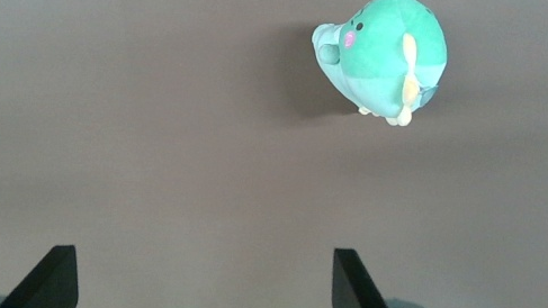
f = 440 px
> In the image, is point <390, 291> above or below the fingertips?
below
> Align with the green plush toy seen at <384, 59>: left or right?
right
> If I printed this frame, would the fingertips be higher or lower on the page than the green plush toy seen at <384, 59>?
lower
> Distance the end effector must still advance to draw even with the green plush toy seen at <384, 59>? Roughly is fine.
26 centimetres
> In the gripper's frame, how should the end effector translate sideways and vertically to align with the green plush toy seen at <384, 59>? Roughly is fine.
right 15 centimetres, up 7 centimetres
